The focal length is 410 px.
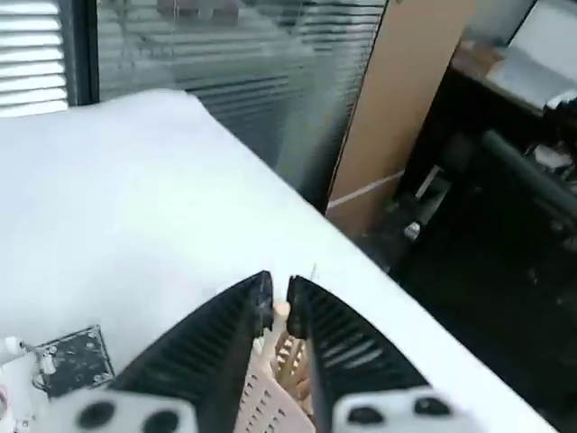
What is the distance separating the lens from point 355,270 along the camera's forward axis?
1.897 ft

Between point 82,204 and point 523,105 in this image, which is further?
point 523,105

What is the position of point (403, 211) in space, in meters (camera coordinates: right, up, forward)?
(0.546, 0.028, 2.121)

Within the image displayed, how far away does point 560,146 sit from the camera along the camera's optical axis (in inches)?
52.97

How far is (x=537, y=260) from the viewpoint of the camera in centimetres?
61.1

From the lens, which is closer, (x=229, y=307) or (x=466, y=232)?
(x=229, y=307)

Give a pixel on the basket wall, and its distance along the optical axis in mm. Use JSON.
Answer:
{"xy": [261, 406], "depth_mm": 301}

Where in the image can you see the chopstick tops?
(290, 357)

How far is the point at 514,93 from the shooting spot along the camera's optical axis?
62.78 inches

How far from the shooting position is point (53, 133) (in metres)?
0.610

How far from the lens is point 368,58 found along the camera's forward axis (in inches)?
49.43

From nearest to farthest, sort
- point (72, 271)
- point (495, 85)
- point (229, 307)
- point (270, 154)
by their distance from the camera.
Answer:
1. point (229, 307)
2. point (72, 271)
3. point (270, 154)
4. point (495, 85)

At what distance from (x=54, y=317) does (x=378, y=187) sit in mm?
1541

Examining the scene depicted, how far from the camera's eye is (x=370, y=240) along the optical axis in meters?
1.873

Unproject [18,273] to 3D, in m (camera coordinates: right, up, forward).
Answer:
(-0.300, -0.061, 0.436)

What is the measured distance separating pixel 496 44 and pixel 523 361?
6.214ft

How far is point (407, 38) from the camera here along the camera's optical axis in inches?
50.66

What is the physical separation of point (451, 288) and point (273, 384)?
571mm

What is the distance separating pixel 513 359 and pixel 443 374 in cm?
29.6
